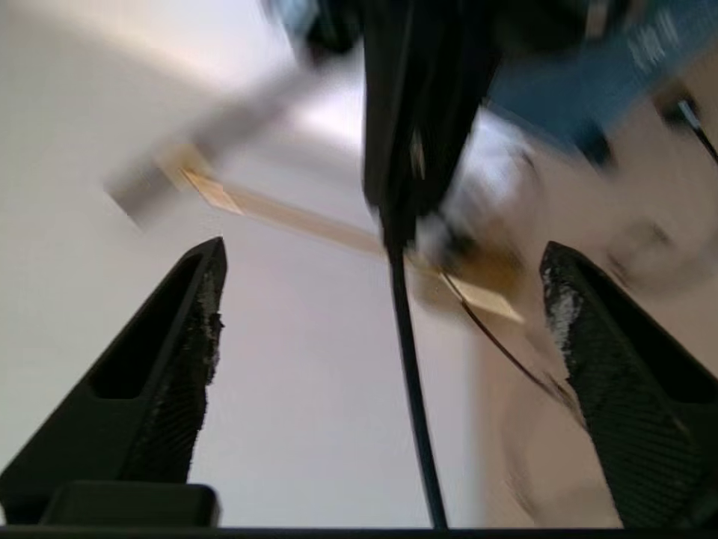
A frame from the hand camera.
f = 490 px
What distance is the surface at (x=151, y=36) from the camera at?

roughly 66.0 centimeters

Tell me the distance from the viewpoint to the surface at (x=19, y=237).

roughly 49.4 centimeters

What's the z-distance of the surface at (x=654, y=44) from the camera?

roughly 51.8 centimeters

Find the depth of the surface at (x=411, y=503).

roughly 53.9 centimeters

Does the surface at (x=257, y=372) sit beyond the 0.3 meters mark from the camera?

yes

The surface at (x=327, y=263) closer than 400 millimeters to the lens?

no

